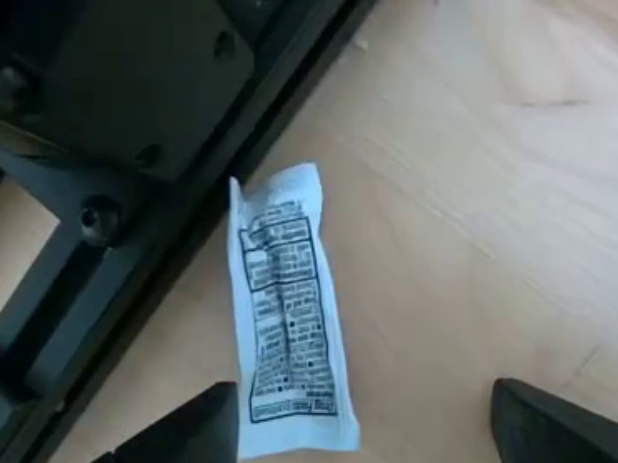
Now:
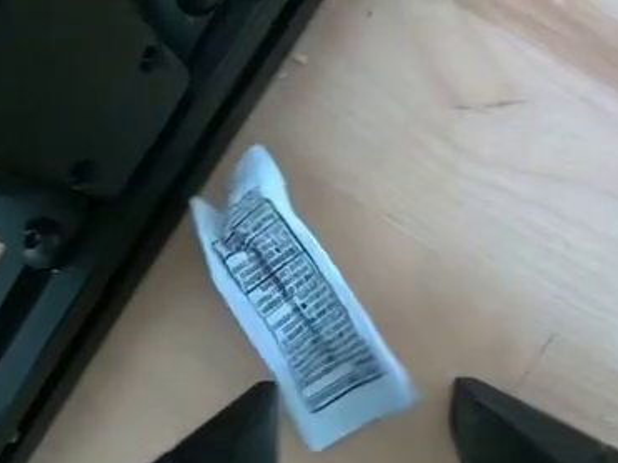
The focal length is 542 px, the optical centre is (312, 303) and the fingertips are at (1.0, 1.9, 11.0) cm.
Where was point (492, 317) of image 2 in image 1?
[539, 320]
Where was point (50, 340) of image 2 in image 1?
[102, 316]
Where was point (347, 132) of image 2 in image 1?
[402, 121]
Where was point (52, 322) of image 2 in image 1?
[105, 298]
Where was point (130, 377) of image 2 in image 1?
[174, 352]
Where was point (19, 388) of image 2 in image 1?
[69, 361]
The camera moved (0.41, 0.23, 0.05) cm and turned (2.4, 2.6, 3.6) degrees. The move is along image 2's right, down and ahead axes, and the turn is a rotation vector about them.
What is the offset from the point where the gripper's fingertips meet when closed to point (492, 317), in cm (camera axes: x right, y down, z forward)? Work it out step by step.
Match in image 1: (539, 320)
Lens distortion: small
Without the rotation = (539, 320) rotated by (-2.4, -2.6, -3.6) degrees = (512, 329)
Shift in x = 512 - 492 = 20 px
Pixels from centre = 512 - 312 = 200 px
Depth = (focal length * move right - pixels from centre * move ahead) / shift = (542 * 0.41 - 200 * 0.05) / 20 = (222.22 - 10) / 20 = 212.22 / 20 = 10.6 cm
Right of the camera = (x - centre x) * depth / focal length = (492 - 312) * 10.6 / 542 = 3.5 cm
Down from the camera = (y - centre y) * depth / focal length = (317 - 303) * 10.6 / 542 = 0.3 cm
Offset = (right, down, depth) - fingertips = (3.5, 0.3, 10.6) - (1.0, 1.9, 11.0) = (2.5, -1.6, -0.4) cm
If I closed now, would that point be between the fingertips? maybe
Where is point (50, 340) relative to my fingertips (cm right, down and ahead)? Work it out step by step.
Match in image 1: (102, 316)
Lens distortion: small
Without the rotation = (102, 316) rotated by (-2.4, -2.6, -3.6) degrees = (75, 353)
Shift in x = 75 - 50 = 25 px
Pixels from centre = 75 - 312 = -237 px
Depth = (focal length * move right - pixels from centre * move ahead) / shift = (542 * 0.41 - (-237) * 0.05) / 25 = (222.22 - (-11.85)) / 25 = 234.07 / 25 = 9.4 cm
Right of the camera = (x - centre x) * depth / focal length = (50 - 312) * 9.4 / 542 = -4.5 cm
Down from the camera = (y - centre y) * depth / focal length = (340 - 303) * 9.4 / 542 = 0.6 cm
Offset = (right, down, depth) - fingertips = (-4.5, 0.6, 9.4) - (1.0, 1.9, 11.0) = (-5.5, -1.3, -1.6) cm
If I closed now, would that point be between the fingertips? no
